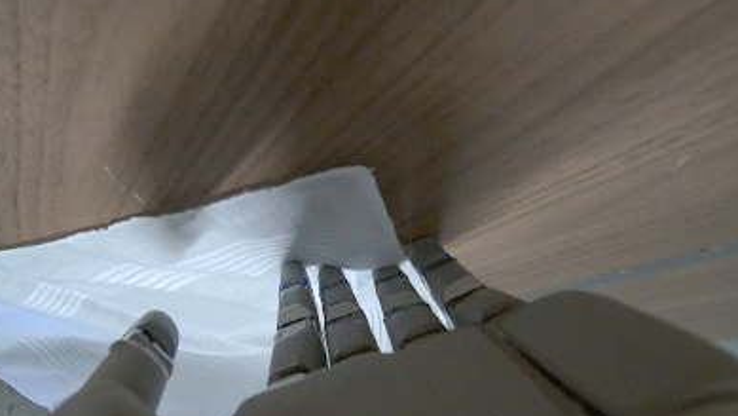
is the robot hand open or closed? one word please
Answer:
open
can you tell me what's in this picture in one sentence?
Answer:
a dark robotic hand with its fingers spread is over a thin white sheet with a striped pattern, next to a brown wood-grain surface.
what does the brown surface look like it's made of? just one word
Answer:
wood
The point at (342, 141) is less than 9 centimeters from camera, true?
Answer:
No.
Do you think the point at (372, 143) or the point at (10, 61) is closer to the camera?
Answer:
point at (10, 61)
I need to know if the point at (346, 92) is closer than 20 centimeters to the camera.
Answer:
Yes.
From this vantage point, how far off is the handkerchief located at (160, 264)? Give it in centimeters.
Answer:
17.4
